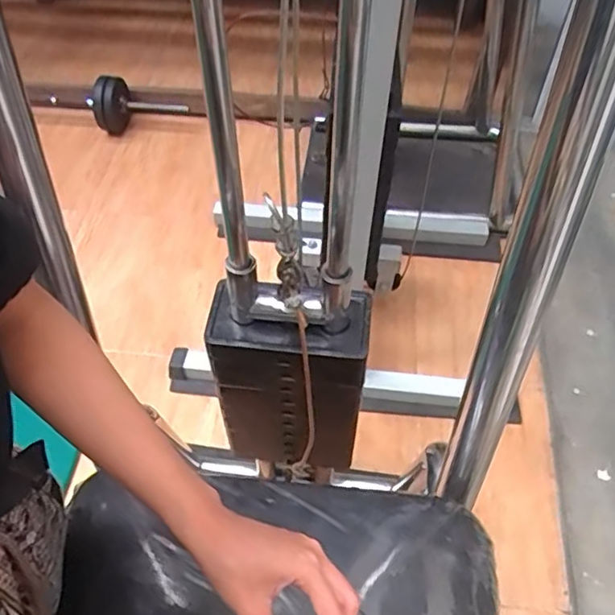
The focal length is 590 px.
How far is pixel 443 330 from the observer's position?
1550mm

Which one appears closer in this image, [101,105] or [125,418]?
[125,418]

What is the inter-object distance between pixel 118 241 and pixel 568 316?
1253 mm

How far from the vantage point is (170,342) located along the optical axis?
1510 millimetres

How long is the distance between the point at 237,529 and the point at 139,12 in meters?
2.524

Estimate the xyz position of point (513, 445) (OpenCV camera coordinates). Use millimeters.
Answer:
(459, 307, 1308)

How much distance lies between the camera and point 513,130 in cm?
169.5

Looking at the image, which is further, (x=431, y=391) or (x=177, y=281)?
(x=177, y=281)

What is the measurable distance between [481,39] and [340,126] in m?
1.707

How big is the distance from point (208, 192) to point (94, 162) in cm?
44.1

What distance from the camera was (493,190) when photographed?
171.1 centimetres

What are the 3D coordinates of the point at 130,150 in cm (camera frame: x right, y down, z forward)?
(-58.1, -51.5, 193.2)

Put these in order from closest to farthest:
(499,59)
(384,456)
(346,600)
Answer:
(346,600), (384,456), (499,59)

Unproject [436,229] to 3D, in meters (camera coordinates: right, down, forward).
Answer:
(0.367, -0.223, 1.672)

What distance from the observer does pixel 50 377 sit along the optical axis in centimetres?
39.0

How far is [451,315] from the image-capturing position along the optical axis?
61.95 inches

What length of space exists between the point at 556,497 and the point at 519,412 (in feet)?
0.659

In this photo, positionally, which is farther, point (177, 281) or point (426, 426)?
point (177, 281)

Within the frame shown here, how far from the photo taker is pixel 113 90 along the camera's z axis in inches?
75.70

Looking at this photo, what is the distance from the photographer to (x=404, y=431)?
1325mm

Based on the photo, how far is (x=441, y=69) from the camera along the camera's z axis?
7.293ft

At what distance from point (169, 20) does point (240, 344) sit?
2106mm

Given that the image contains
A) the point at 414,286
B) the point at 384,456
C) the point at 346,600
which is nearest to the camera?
the point at 346,600
